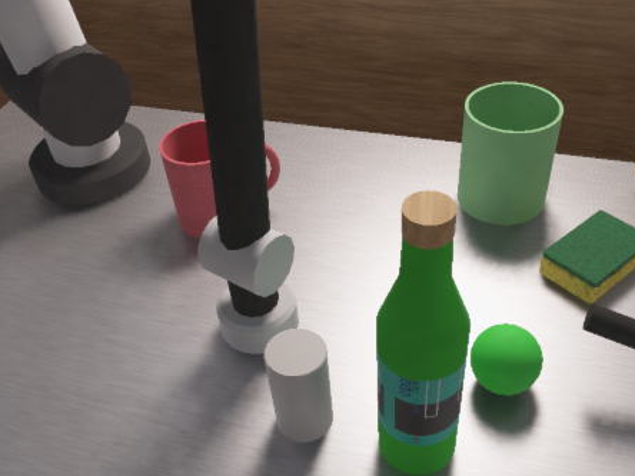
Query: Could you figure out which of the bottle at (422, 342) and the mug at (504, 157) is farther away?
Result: the mug
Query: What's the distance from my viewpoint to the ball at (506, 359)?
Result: 52.2 cm
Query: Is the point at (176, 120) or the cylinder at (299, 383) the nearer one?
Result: the cylinder at (299, 383)
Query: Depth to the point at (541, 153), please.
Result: 66.0 cm
